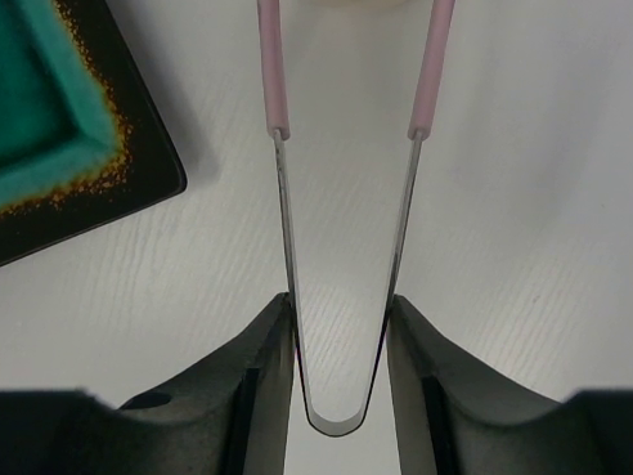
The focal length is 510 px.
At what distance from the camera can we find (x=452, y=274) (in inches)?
9.95

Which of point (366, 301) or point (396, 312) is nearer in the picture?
point (396, 312)

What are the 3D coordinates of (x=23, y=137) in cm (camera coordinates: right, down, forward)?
(-13.7, -4.7, 24.2)

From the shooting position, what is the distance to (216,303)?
265 mm

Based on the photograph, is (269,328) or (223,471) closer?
(223,471)

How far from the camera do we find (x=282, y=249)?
10.08 inches

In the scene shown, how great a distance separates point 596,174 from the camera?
23.7 centimetres

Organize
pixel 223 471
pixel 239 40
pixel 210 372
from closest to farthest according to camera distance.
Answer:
pixel 223 471
pixel 210 372
pixel 239 40

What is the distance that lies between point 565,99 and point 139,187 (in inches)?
7.93

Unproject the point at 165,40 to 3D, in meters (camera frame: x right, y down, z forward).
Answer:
(-0.070, -0.092, 0.238)

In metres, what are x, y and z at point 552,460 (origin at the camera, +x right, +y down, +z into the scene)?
(0.019, 0.018, 0.039)

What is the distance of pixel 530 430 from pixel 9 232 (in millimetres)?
258

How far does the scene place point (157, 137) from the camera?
22.5cm

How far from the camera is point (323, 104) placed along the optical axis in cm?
23.9

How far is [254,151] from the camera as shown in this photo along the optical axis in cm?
24.7

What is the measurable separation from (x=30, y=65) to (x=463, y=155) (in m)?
0.205

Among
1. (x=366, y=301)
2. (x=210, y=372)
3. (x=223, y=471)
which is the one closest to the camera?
(x=223, y=471)

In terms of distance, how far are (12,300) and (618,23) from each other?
12.99 inches

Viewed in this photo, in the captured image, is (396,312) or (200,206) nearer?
(396,312)

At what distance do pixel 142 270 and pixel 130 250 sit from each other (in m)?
0.012

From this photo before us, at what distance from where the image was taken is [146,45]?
0.239 meters

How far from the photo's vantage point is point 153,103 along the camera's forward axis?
22.4 centimetres

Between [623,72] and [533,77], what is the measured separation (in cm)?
4.2
